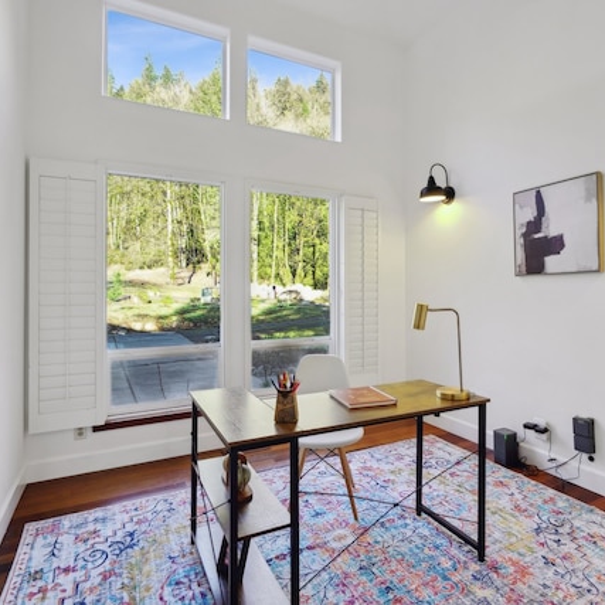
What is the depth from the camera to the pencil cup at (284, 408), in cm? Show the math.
Edge pixels: (286, 391), (286, 425)
Actual span across the view ≈ 14.0 cm
Span in pixels = 425 - 391 = 34 px
Focal length ≈ 430 px
Distance from the camera = focal length * actual span / span in pixels = 430 * 14.0 / 34 = 177.1 cm
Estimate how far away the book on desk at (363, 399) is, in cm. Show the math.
Edge pixels: (329, 391), (396, 403)
Actual span across the view ≈ 33.4 cm
Span in pixels = sqrt((396 - 329)^2 + (403 - 391)^2) = 68 px
Distance from the camera = focal length * actual span / span in pixels = 430 * 33.4 / 68 = 211.2 cm
